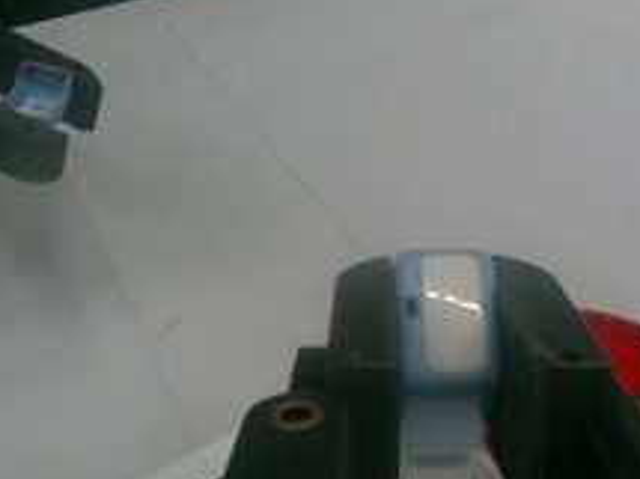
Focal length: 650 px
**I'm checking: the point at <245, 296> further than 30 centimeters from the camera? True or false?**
False.

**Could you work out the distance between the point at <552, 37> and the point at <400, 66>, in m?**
0.097 meters.

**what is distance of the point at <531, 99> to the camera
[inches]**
13.3 inches.

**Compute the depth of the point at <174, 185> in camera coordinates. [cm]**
31.1 centimeters.

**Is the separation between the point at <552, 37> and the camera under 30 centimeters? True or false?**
False.

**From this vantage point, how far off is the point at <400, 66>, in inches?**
14.7 inches.

